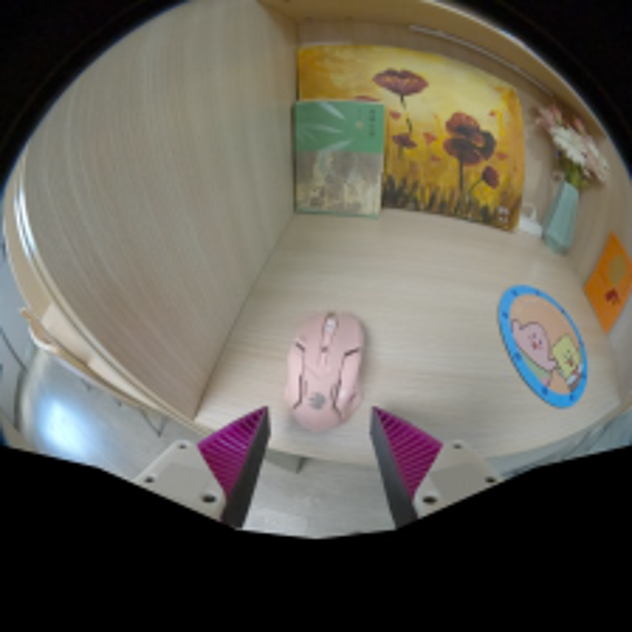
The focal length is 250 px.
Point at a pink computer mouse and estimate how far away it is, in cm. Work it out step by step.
Pixel: (325, 354)
Opposite edges: (290, 370), (357, 373)
Size in pixels = √((357 - 290)² + (373 - 370)²) = 67 px
Actual size ≈ 5.7 cm
Distance from the camera = focal length × actual size / size in pixels = 250 × 5.7 / 67 = 21.3 cm
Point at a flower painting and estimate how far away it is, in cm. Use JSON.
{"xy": [455, 136], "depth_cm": 32.4}
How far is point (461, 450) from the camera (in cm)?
8.5
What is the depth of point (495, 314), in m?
0.267
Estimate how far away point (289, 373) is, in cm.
20.7
